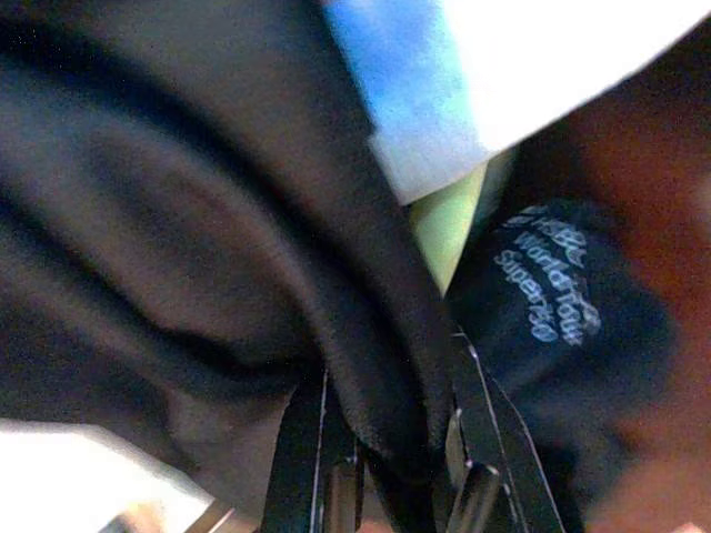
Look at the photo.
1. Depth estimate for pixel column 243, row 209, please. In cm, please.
roughly 6.3 centimeters
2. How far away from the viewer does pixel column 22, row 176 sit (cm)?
roughly 6.4 centimeters
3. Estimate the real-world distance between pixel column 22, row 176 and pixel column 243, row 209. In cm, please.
roughly 3.2 centimeters
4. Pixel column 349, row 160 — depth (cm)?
roughly 6.1 centimeters
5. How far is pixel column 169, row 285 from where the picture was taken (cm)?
roughly 7.4 centimeters
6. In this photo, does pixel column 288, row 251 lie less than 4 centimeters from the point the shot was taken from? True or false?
false
